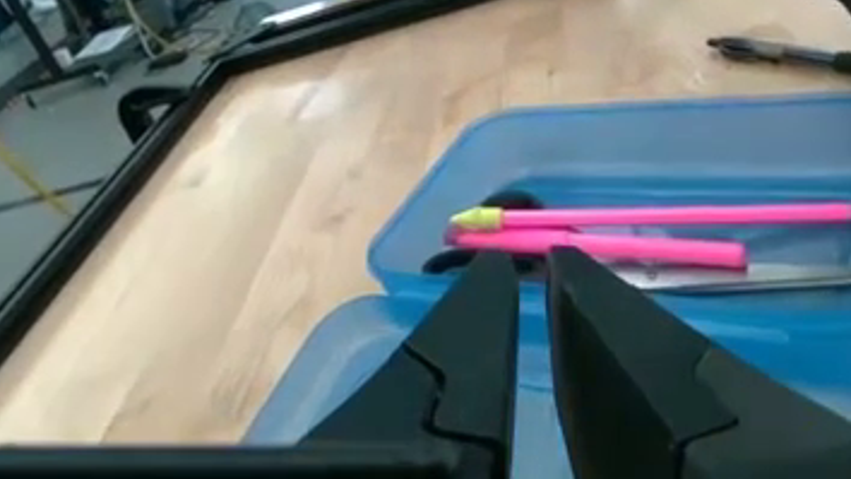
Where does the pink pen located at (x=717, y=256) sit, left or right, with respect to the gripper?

It's right for the pink pen located at (x=717, y=256).

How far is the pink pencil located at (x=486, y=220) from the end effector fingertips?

It measures 252 mm.

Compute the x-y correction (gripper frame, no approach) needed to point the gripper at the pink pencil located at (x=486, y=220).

Shift 7 mm right and 104 mm down.

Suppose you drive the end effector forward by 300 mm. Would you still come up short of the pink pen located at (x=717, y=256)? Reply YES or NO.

NO

